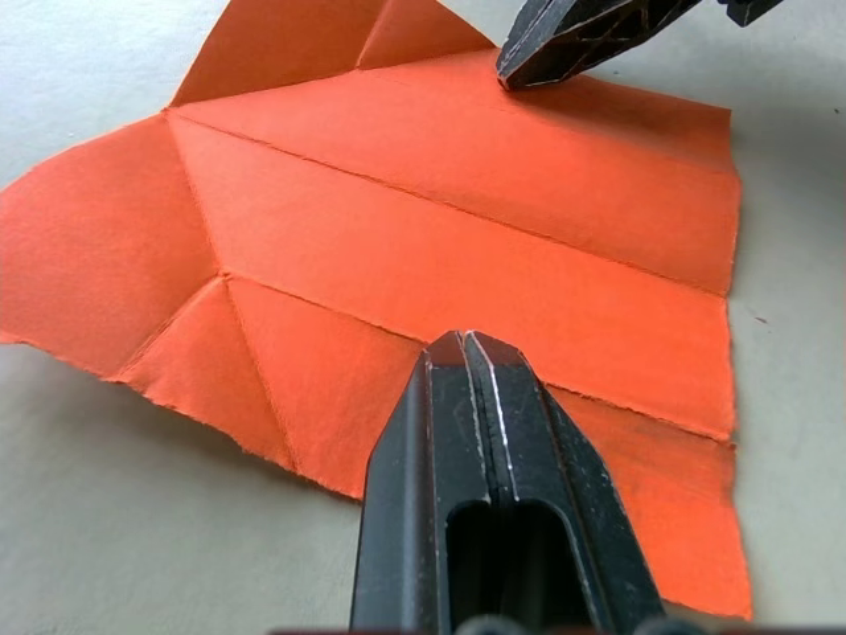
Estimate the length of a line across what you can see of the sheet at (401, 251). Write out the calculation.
Actual size ≈ 14.4 cm
Endpoints: (76, 146), (731, 358)
Size in the image = √((731 - 76)² + (358 - 146)²) = 688 px
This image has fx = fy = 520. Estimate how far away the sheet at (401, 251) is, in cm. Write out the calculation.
Depth = focal length · actual size / size in the image = 520 · 14.4 / 688 = 10.9 cm
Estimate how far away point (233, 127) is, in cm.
12.8
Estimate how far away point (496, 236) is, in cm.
12.0
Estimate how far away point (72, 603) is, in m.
0.075
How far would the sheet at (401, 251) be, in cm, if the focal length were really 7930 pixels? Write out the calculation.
Depth = focal length · actual size / size in the image = 7930 · 14.4 / 688 = 166.0 cm
